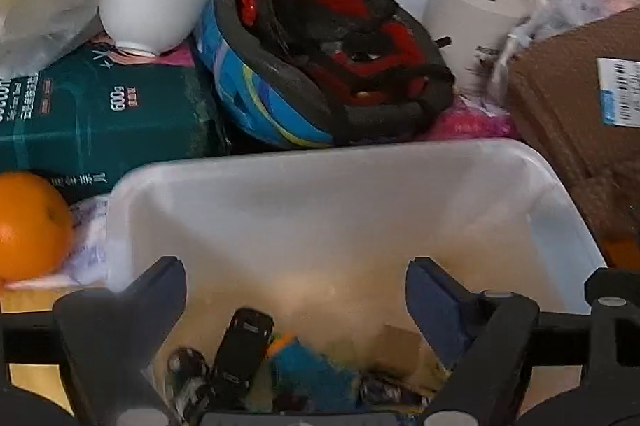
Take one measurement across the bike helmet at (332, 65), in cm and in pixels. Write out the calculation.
True span ≈ 24.8 cm
Edge pixels: (197, 27), (453, 100)
Apparent span = √((453 − 197)² + (100 − 27)²) = 266 px
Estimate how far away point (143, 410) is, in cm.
6.2
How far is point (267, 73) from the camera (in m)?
0.392
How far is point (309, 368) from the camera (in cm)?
32.3
